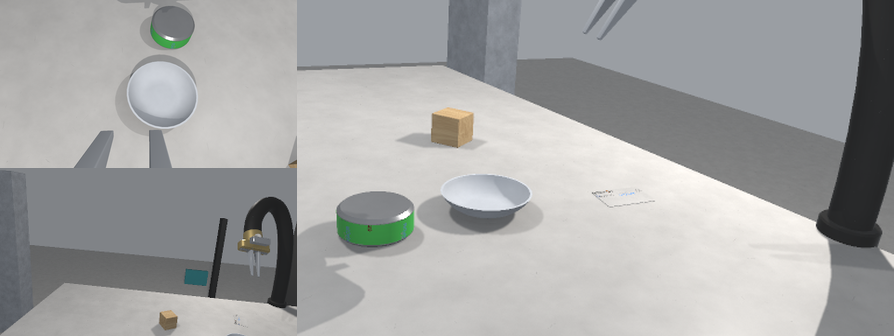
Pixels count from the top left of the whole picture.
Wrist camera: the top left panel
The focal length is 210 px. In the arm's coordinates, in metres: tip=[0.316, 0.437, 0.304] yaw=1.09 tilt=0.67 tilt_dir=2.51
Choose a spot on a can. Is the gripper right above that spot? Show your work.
Can: pixel (172, 27)
Spot straight below the gripper: (126, 161)
Offset right in the image ≈ 0.081 m
Offset up in the image ≈ 0.238 m
Image right, in the arm's axes = (cos(yaw), sin(yaw)) = (cos(1.09), sin(1.09)) = (0.462, 0.887)
Image up, in the arm's axes = (-sin(yaw), cos(yaw)) = (-0.887, 0.462)
Move = offset right × image right + offset up × image up = 0.081 × (0.462, 0.887) + 0.238 × (-0.887, 0.462) = (-0.174, 0.182) m
Goal = tip + move = (0.316, 0.437) + (-0.174, 0.182) = (0.142, 0.619) m
Length of the move = √((-0.174)² + 0.182²) = 0.252 m
Lined up (within 0.02 m)? 0.252 ≥ 0.02, so no
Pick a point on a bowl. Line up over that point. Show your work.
Bowl: pixel (162, 95)
Spot straight below the gripper: (126, 161)
Offset right in the image ≈ 0.062 m
Offset up in the image ≈ 0.112 m
Image right, in the arm's axes = (cos(yaw), sin(yaw)) = (cos(1.09), sin(1.09)) = (0.462, 0.887)
Image up, in the arm's axes = (-sin(yaw), cos(yaw)) = (-0.887, 0.462)
Move = offset right × image right + offset up × image up = 0.062 × (0.462, 0.887) + 0.112 × (-0.887, 0.462) = (-0.071, 0.107) m
Goal = tip + move = (0.316, 0.437) + (-0.071, 0.107) = (0.245, 0.544) m
Length of the move = √((-0.071)² + 0.107²) = 0.128 m
Already lined up (within 0.02 m)? 0.128 ≥ 0.02, so no
